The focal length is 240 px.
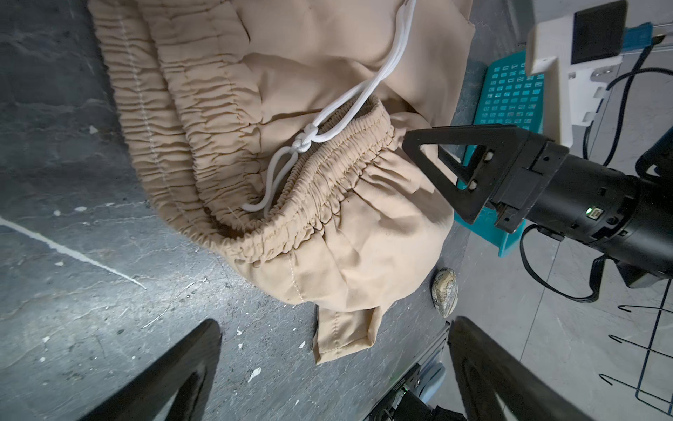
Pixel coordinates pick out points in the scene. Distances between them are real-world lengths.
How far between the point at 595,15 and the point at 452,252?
1.566ft

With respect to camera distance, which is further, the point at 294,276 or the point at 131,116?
the point at 294,276

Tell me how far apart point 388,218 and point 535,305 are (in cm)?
66.2

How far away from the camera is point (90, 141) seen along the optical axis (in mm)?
105

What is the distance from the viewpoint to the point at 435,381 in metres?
0.623

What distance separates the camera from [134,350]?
0.137 meters

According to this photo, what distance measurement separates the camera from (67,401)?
0.398ft

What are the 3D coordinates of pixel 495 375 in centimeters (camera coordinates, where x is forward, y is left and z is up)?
(6.7, -4.5, -4.6)

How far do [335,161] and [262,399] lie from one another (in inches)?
8.66

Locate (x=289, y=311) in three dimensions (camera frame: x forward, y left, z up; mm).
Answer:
(220, 43, -96)

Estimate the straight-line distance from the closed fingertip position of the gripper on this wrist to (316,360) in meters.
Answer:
0.209

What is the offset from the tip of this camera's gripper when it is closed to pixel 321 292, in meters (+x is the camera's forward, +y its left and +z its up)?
(0.082, 0.010, -0.013)

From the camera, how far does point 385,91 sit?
220mm

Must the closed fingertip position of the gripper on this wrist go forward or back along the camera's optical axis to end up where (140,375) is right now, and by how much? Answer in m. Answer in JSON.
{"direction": "back", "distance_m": 0.031}

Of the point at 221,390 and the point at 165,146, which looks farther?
the point at 221,390

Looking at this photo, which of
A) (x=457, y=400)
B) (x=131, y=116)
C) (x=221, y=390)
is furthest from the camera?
(x=457, y=400)

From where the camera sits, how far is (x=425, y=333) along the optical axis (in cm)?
56.3

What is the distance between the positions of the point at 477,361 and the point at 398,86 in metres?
0.202

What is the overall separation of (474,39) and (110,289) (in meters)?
0.497

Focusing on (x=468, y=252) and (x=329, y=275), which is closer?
(x=329, y=275)

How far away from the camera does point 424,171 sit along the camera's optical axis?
0.195 metres

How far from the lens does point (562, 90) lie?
0.525 feet

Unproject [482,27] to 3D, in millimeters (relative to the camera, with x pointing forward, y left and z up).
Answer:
(376, -235, 260)

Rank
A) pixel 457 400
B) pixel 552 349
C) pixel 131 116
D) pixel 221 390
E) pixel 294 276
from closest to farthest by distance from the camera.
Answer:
pixel 131 116 < pixel 294 276 < pixel 221 390 < pixel 552 349 < pixel 457 400

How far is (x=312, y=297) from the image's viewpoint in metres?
0.175

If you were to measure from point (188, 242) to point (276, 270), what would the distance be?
55 millimetres

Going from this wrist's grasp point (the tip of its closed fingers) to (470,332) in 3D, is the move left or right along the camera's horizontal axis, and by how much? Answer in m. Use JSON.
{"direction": "right", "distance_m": 0.048}
